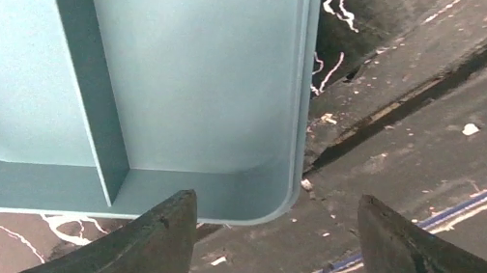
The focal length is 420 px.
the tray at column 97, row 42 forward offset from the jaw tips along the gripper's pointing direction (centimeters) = 4.7
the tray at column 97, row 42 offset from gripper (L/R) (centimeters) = left: 6.6
